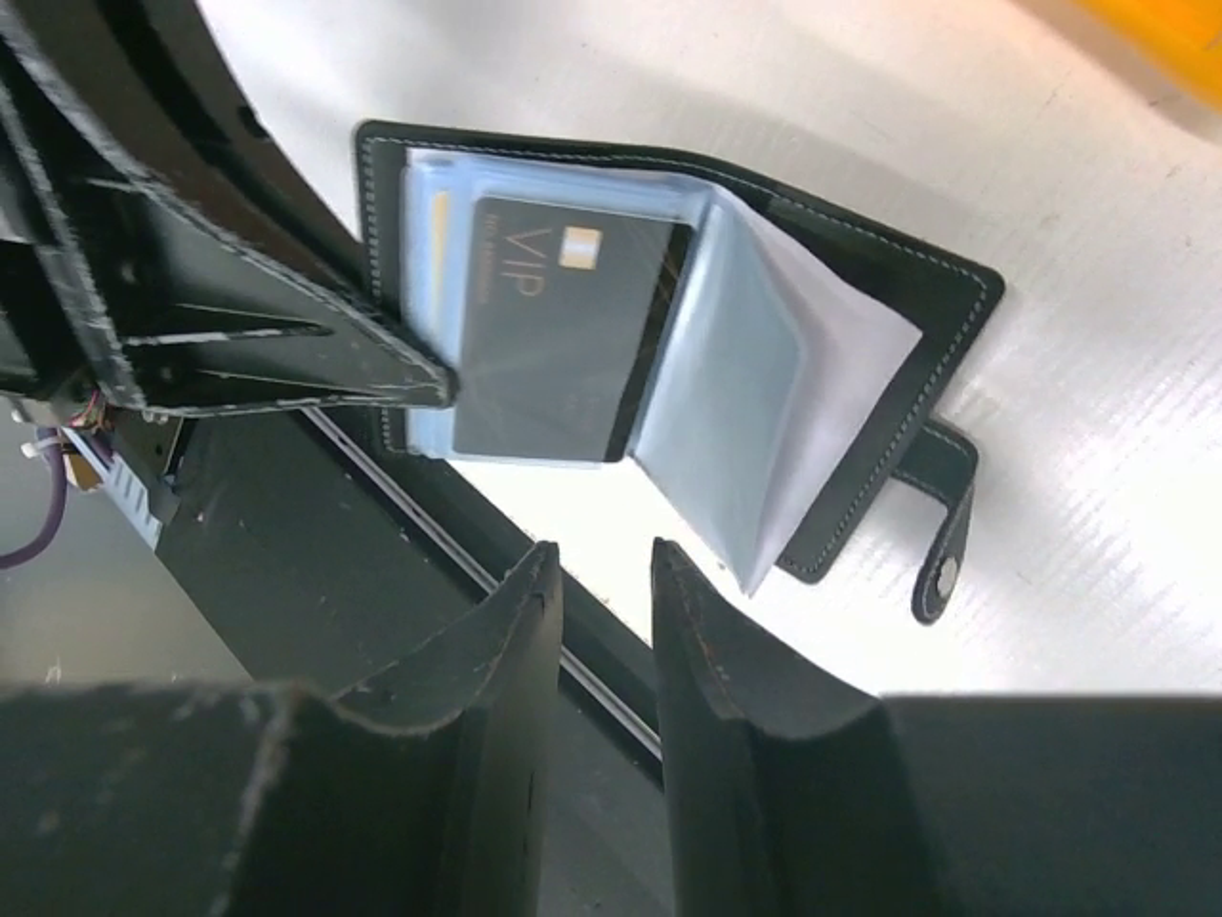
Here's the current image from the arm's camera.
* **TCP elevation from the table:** 9.6 centimeters.
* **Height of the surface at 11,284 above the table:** 13.9 centimeters.
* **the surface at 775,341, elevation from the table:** 5.2 centimeters.
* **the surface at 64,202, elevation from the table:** 13.8 centimeters.
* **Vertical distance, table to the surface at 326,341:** 8.7 centimeters.
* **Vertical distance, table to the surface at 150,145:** 12.8 centimeters.
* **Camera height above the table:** 22.4 centimeters.
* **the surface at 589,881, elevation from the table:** 0.0 centimeters.
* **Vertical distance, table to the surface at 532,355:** 5.3 centimeters.
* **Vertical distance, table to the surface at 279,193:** 9.6 centimeters.
